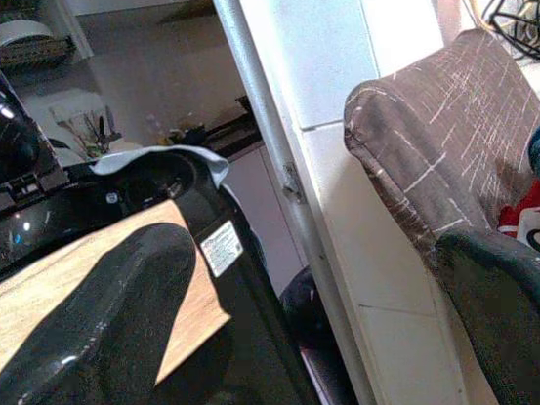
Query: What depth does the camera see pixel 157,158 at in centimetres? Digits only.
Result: 50.5
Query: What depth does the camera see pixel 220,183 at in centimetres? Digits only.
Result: 48.3
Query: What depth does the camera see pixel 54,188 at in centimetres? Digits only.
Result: 62.8
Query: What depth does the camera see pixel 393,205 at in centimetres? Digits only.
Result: 30.6
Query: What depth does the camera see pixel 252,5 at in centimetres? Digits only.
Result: 44.2
